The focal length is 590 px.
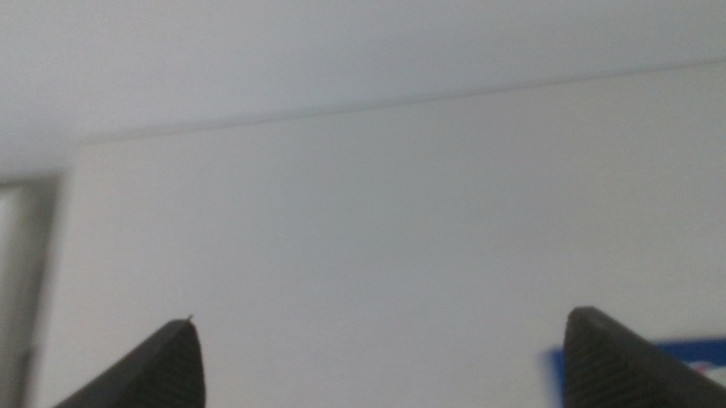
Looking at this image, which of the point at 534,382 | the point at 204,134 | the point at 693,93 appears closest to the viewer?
the point at 534,382

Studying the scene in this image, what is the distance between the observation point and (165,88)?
0.581m

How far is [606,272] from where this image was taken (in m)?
0.489

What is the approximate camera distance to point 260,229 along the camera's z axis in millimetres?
568

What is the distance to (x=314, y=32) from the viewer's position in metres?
0.524

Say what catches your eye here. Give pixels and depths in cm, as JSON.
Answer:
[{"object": "mat", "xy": [718, 355], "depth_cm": 44.1}]

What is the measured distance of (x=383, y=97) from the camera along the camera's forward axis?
0.606 metres

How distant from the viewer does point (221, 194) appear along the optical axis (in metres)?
0.598

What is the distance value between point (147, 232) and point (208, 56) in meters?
0.183

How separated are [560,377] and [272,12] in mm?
374

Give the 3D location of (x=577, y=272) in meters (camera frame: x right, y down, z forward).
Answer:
(0.179, 0.057, 0.493)

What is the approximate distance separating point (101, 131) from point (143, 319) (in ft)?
0.726

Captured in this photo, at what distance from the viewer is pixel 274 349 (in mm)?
504

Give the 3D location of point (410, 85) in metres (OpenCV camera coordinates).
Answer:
(0.047, -0.118, 0.592)

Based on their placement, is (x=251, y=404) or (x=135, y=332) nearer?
(x=251, y=404)

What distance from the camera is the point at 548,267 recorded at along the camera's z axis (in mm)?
498

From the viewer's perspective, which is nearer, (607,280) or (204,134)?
(607,280)

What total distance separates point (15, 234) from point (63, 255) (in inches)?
2.77
